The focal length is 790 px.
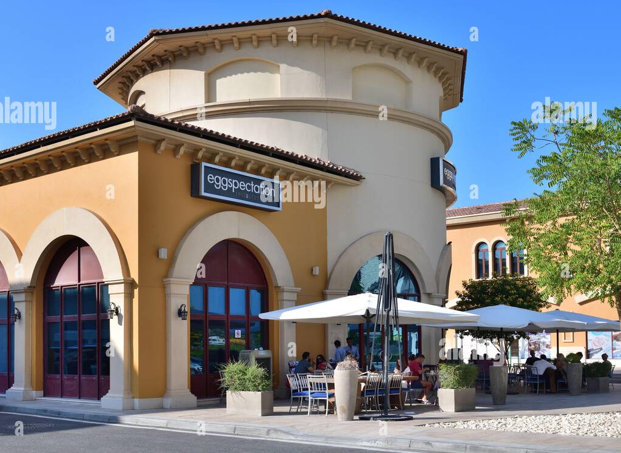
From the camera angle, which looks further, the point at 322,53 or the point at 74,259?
the point at 322,53

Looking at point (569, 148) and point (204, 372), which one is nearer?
point (569, 148)

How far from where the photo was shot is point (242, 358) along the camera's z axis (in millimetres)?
19134

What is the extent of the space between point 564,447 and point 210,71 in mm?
16931

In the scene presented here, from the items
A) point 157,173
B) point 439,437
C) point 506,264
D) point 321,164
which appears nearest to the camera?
point 439,437

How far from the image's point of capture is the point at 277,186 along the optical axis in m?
21.1

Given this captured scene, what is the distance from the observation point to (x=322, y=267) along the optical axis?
2298 cm

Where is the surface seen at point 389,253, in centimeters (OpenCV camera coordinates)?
(155, 54, 1576)

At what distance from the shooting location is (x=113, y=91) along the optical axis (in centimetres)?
2892

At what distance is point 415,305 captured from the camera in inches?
687

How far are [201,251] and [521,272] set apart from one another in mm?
30329

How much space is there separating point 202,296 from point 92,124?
4.88 m

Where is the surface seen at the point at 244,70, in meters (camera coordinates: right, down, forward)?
(-2.05, -4.81, 24.41)

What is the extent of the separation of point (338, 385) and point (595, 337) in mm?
30926

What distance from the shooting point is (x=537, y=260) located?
15151 mm

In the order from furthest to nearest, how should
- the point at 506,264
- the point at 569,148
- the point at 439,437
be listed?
1. the point at 506,264
2. the point at 569,148
3. the point at 439,437

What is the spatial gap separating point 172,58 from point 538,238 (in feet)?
46.7

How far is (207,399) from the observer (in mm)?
18857

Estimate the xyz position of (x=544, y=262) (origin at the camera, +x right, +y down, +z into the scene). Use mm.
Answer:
(4376, 669, 14982)

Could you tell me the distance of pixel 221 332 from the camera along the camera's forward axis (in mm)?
19820

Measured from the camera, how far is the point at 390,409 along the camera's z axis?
1765 centimetres

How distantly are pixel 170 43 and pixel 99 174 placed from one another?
718 cm

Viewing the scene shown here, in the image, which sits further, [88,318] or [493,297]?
[493,297]
